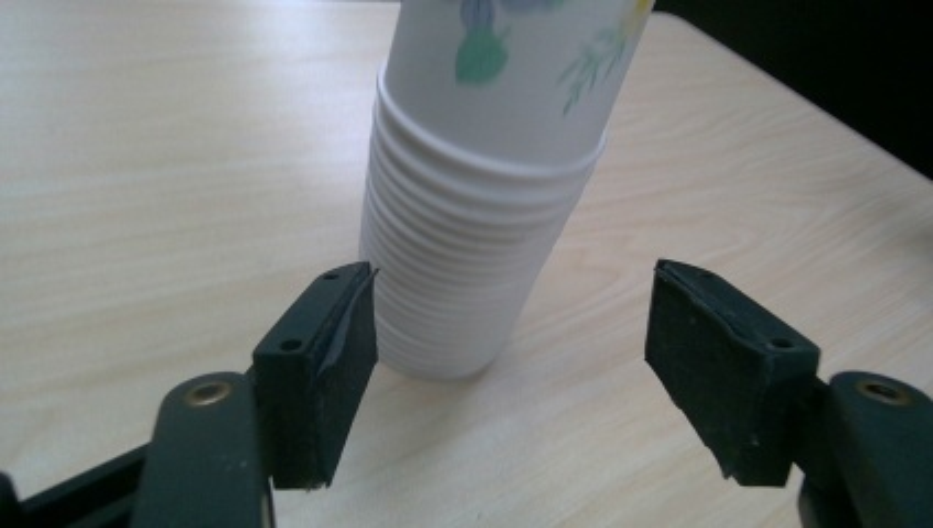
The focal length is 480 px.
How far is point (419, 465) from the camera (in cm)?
17.9
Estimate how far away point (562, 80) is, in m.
0.113
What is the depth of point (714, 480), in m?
0.203
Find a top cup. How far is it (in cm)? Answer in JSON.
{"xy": [507, 69], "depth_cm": 11.1}
